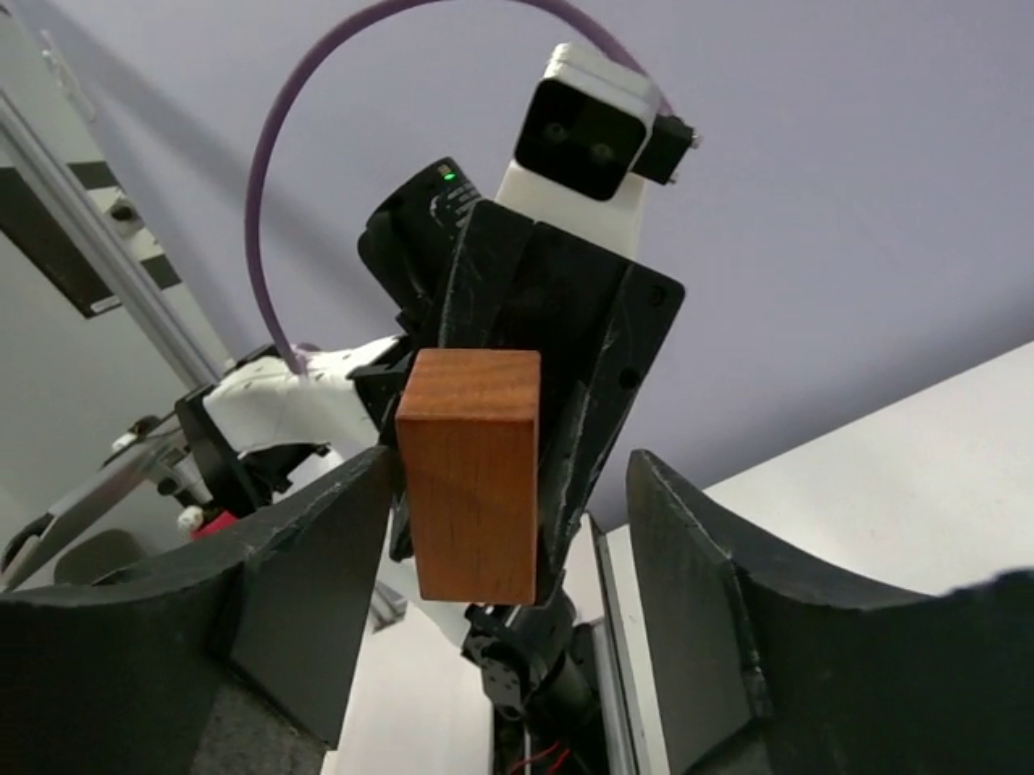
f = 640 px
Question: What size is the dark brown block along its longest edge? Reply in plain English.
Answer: The span of the dark brown block along its longest direction is 65 millimetres.

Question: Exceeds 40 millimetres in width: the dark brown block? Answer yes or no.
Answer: No

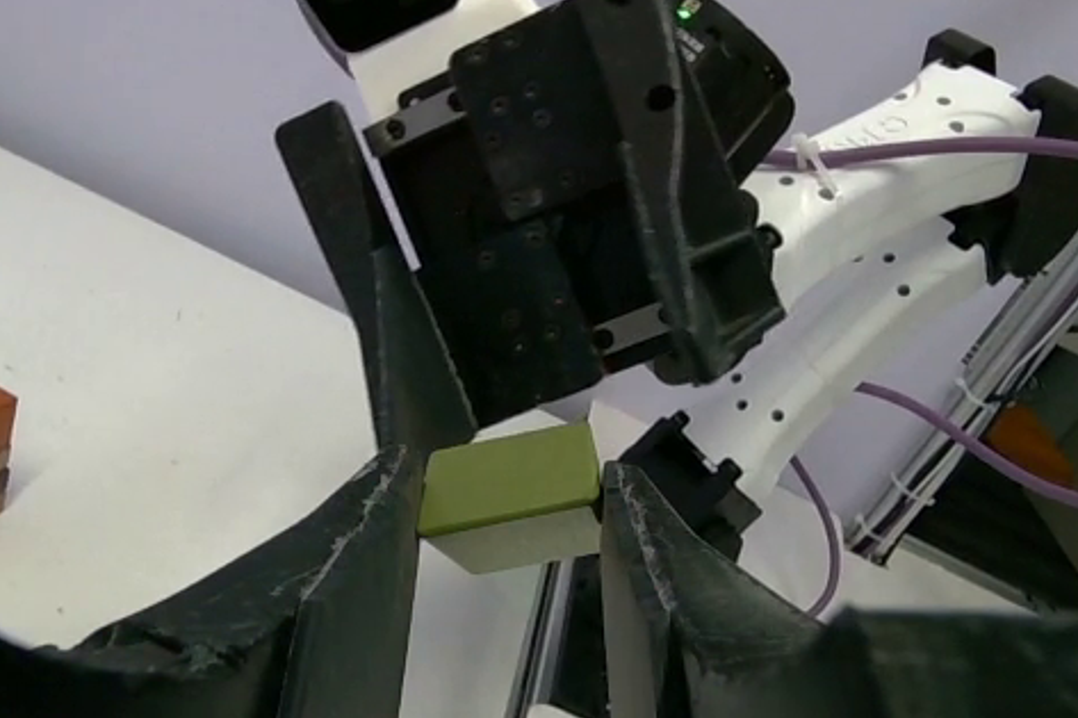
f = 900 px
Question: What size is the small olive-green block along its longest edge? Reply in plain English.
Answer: The span of the small olive-green block along its longest direction is 29 millimetres.

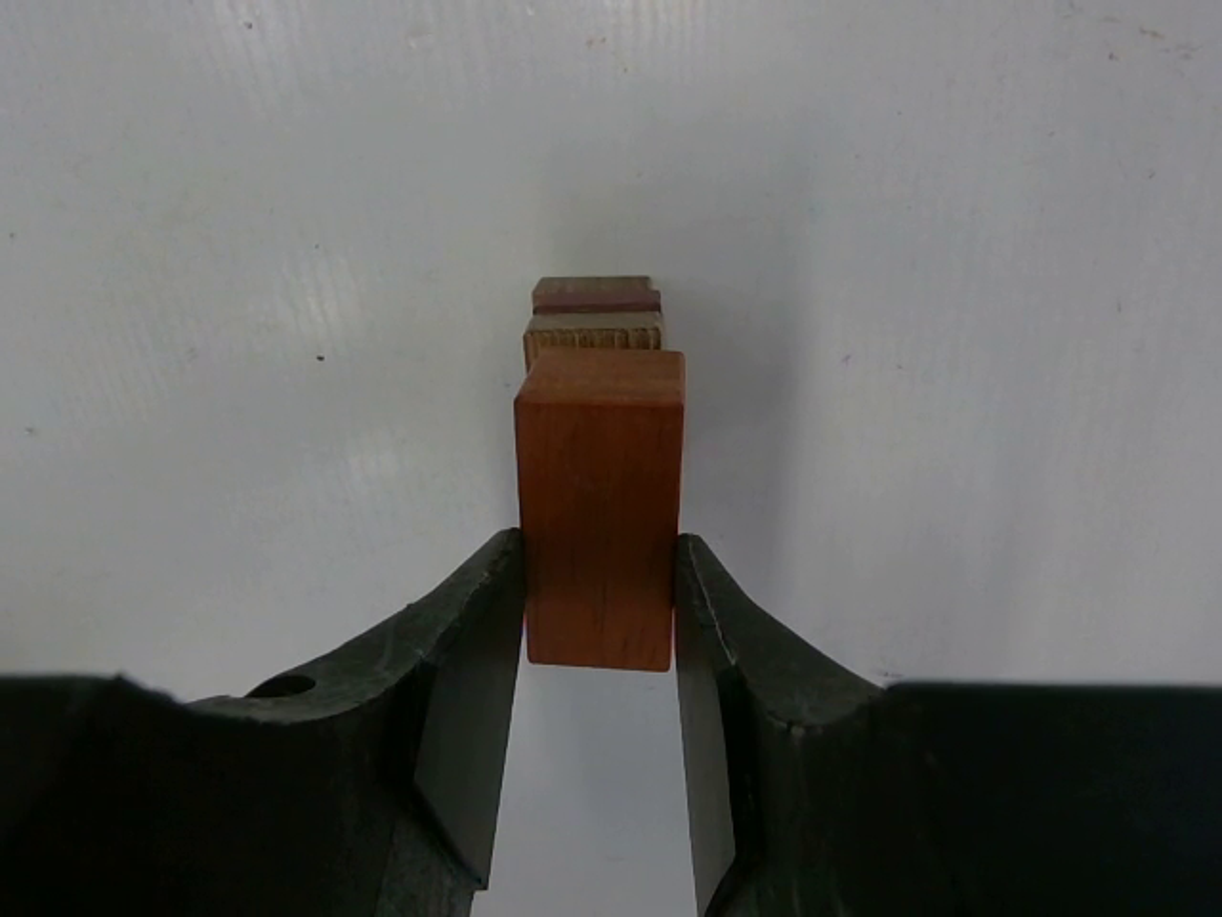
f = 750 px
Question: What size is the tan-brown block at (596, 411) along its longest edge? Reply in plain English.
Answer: The span of the tan-brown block at (596, 411) along its longest direction is 66 millimetres.

